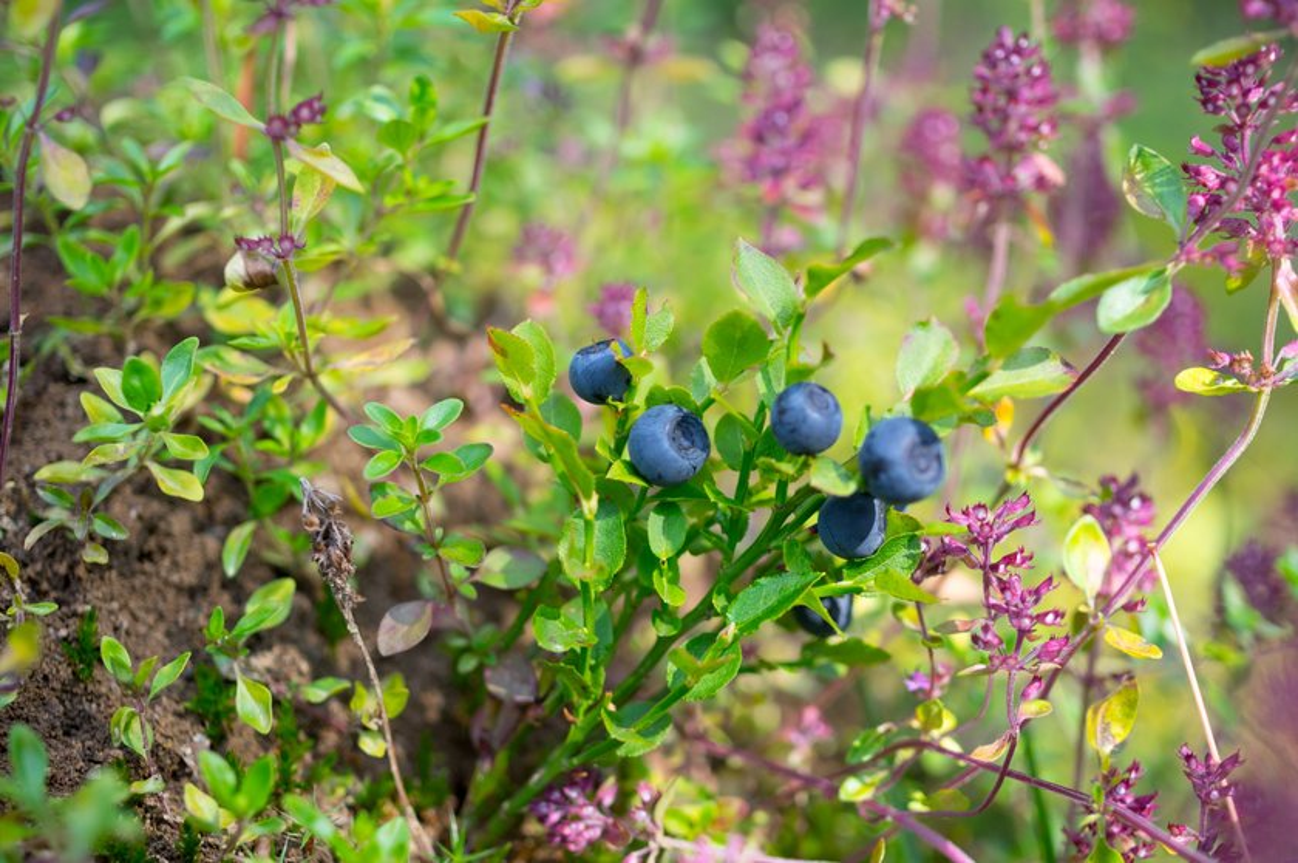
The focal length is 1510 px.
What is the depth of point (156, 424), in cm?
16.4
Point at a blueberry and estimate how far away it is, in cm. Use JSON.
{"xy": [901, 460], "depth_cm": 13.8}
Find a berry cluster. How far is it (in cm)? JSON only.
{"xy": [798, 432], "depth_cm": 14.2}
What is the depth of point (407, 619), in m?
0.171
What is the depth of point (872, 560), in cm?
15.5
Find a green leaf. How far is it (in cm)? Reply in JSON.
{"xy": [1025, 376], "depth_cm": 14.3}
